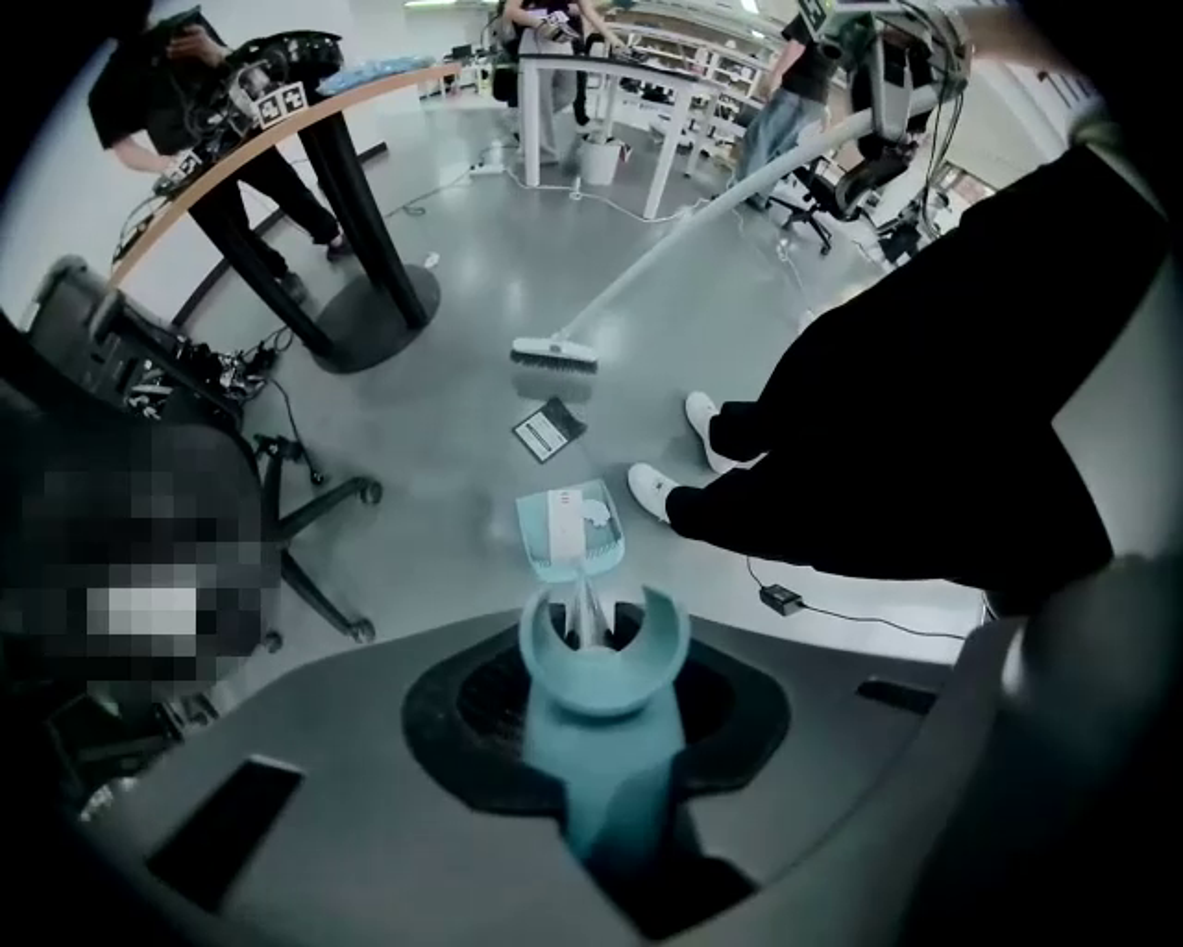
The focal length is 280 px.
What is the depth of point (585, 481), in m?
0.791
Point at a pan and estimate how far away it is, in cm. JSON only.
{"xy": [566, 526], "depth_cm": 72.5}
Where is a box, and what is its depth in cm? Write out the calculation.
Position in the image: (546, 428)
Edges: (525, 448), (570, 412)
Size in pixels = √((570 − 525)² + (448 − 412)²) = 58 px
Physical size ≈ 17.3 cm
Depth = focal length × physical size / size in pixels = 280 × 17.3 / 58 = 83.5 cm
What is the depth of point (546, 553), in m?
0.705
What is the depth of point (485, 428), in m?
0.791
